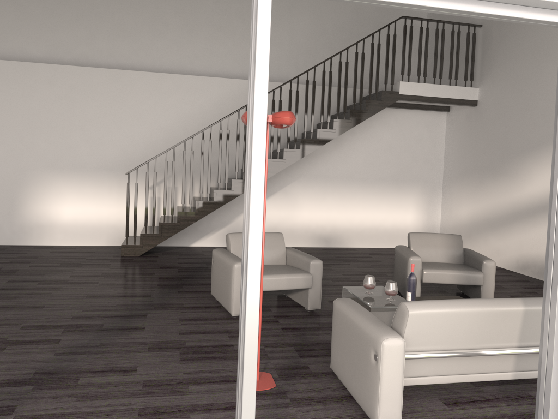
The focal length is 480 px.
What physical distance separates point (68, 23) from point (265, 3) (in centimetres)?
829

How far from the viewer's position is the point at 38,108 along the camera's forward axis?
26.0 feet

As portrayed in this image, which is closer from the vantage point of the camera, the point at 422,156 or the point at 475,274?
the point at 475,274

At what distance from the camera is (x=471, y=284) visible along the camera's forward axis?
5.19 metres

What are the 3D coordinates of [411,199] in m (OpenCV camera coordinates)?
(2.58, 0.18, 9.42)

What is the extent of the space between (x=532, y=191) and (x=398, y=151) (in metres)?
2.71

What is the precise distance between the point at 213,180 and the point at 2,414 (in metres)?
6.10

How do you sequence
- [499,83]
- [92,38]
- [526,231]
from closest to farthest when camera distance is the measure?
[526,231], [499,83], [92,38]

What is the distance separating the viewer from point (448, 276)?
5194mm

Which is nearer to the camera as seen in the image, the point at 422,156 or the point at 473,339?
the point at 473,339

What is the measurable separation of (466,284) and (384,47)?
644 centimetres

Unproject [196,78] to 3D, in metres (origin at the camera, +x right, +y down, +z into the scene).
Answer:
(-1.43, -1.97, 8.45)

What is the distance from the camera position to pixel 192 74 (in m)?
9.40

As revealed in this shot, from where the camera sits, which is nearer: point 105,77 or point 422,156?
point 105,77

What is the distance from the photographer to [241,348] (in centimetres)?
203

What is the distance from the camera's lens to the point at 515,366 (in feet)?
9.62

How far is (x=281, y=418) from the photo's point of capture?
9.07 feet

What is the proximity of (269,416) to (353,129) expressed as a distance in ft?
22.8

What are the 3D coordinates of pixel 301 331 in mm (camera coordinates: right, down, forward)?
(200, 1244, 4275)

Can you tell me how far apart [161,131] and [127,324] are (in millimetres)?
4703

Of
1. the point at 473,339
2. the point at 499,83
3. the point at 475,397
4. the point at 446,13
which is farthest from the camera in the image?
the point at 499,83

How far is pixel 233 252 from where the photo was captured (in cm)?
514

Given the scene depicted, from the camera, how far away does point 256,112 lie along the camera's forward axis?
1.92 m
